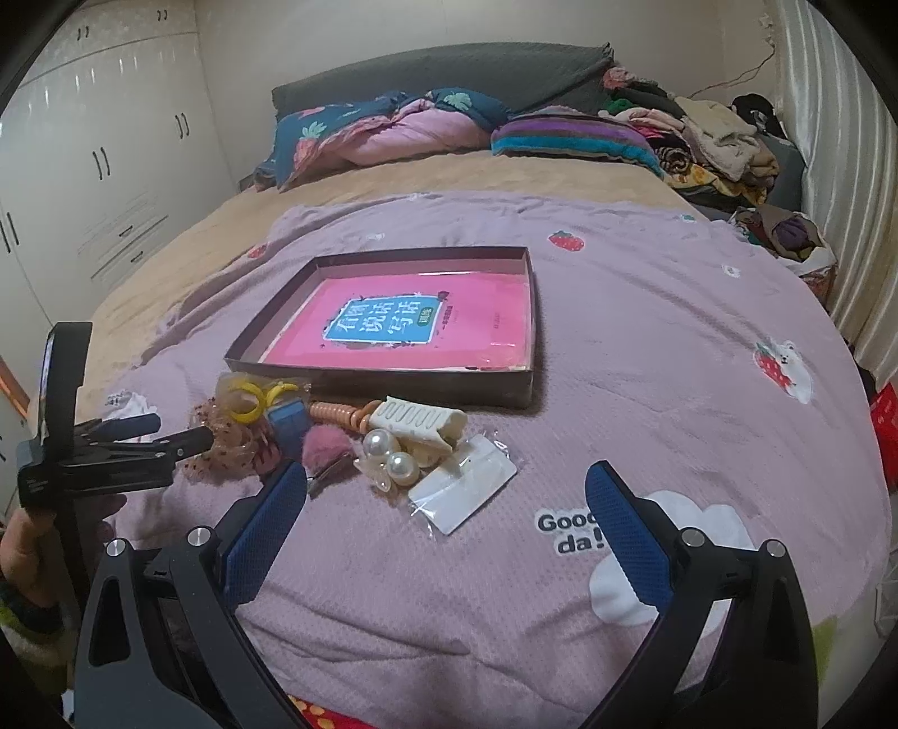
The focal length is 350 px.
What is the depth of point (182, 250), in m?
0.903
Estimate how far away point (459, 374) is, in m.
0.258
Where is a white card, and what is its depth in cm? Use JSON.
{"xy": [466, 488], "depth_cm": 22.4}
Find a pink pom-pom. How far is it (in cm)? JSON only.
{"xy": [326, 449], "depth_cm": 23.7}
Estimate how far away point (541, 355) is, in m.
0.313
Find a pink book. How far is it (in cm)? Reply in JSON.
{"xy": [404, 326], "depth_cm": 36.6}
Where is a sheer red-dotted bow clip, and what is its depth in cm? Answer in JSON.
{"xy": [225, 449], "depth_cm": 23.9}
